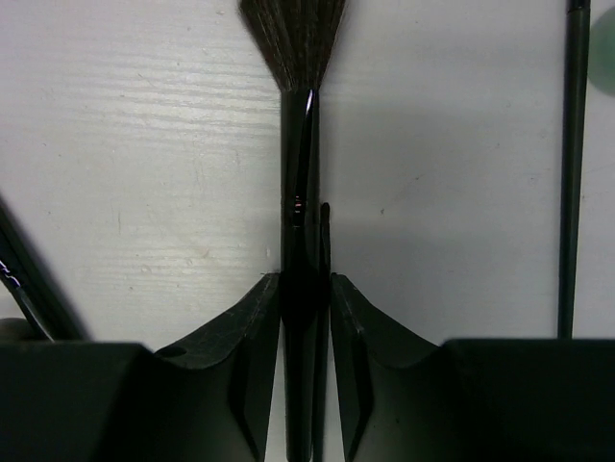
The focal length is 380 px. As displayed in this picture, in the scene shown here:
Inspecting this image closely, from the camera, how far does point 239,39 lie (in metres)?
0.131

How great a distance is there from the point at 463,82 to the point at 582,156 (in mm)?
53

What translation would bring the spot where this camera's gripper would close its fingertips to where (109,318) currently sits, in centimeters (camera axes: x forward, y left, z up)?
(0.7, 8.1, -1.6)

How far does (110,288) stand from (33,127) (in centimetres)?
6.7

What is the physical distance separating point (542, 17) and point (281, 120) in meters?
0.095

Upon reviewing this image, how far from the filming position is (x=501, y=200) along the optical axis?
5.57 inches

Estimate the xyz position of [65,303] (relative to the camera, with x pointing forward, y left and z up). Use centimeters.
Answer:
(15.4, 9.8, -3.1)

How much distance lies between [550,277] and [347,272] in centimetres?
8.0

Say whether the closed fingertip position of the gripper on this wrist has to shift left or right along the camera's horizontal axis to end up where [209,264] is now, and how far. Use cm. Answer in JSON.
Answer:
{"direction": "left", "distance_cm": 3.8}

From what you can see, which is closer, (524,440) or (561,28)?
(524,440)

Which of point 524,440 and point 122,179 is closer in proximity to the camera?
point 524,440

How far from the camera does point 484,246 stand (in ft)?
0.478

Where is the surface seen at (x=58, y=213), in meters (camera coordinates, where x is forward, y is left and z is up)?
(0.146, 0.096, 0.006)

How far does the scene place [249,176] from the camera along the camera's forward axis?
0.464 ft

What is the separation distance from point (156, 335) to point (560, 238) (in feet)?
0.544

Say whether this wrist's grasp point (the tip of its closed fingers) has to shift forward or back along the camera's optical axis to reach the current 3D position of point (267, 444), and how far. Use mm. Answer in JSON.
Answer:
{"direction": "forward", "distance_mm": 20}

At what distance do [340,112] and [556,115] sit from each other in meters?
0.078

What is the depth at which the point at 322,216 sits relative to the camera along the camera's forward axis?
0.144 metres

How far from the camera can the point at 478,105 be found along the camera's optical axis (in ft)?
0.439

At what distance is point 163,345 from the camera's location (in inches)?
6.22

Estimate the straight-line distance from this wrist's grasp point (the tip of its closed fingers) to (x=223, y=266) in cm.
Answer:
3.2

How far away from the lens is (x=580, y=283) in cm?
14.8

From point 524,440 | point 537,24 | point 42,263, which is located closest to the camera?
point 524,440

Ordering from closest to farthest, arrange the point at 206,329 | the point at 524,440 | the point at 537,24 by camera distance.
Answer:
1. the point at 524,440
2. the point at 206,329
3. the point at 537,24

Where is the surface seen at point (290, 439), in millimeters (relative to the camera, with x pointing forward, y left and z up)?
(159, 6, -89)

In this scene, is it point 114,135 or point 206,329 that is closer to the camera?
point 206,329

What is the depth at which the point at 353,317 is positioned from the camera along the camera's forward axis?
0.097 meters
